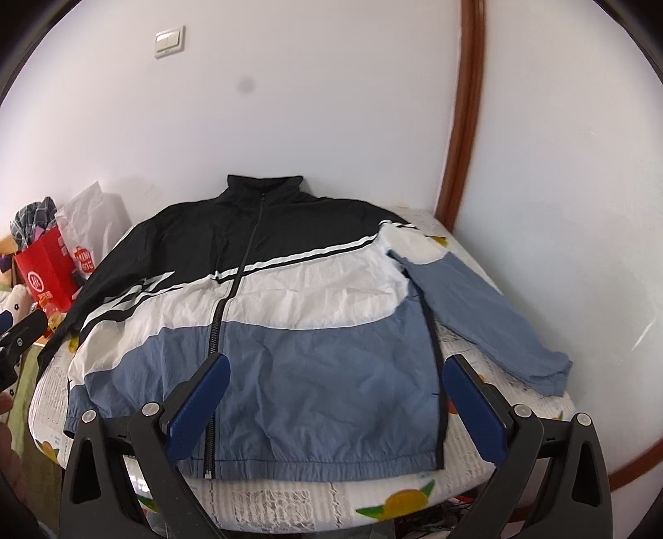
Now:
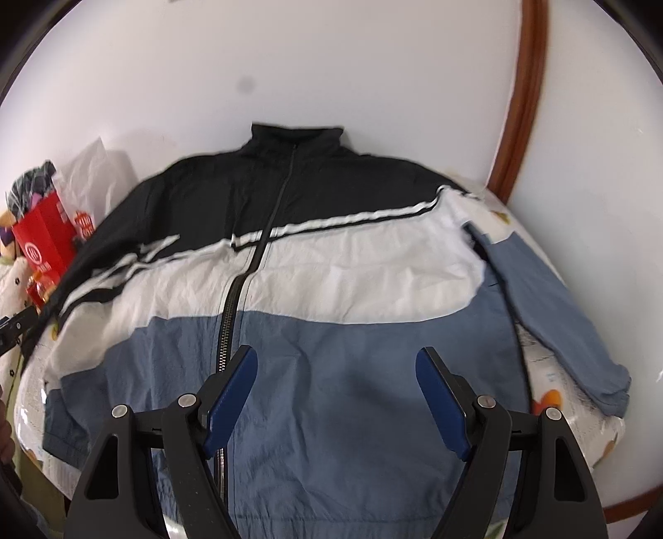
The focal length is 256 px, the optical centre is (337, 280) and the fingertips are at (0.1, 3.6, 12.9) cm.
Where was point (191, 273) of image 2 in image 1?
[187, 298]
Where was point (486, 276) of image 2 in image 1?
[409, 290]
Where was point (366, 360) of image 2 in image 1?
[311, 352]
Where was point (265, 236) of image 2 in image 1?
[240, 272]
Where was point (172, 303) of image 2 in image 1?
[175, 319]
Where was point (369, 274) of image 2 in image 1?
[313, 295]
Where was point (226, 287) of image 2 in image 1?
[213, 307]
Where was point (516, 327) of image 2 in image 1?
[436, 327]
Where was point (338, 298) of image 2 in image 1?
[291, 312]
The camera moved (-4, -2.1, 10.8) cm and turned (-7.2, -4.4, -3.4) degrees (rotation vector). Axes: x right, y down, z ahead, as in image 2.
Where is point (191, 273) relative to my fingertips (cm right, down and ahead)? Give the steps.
In image 1: (187, 298)
Lens distortion: too large to triangulate
Estimated depth ≈ 24.8 cm
Right of the camera ≈ -16.1 cm
Down from the camera ≈ -0.8 cm
Offset = (right, down, depth) - fingertips = (-16.1, -0.8, 24.8) - (0.1, 3.6, 12.9) = (-16.2, -4.4, 11.9) cm
If I closed now, would that point be between the fingertips? no
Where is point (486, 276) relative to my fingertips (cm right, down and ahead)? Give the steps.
In image 1: (409, 290)
Lens distortion: too large to triangulate
Estimated depth ≈ 28.4 cm
Right of the camera ≈ 18.8 cm
Down from the camera ≈ -0.5 cm
Offset = (right, down, depth) - fingertips = (18.8, -0.5, 28.4) - (0.1, 3.6, 12.9) = (18.7, -4.1, 15.5) cm
If I closed now, would that point be between the fingertips? no
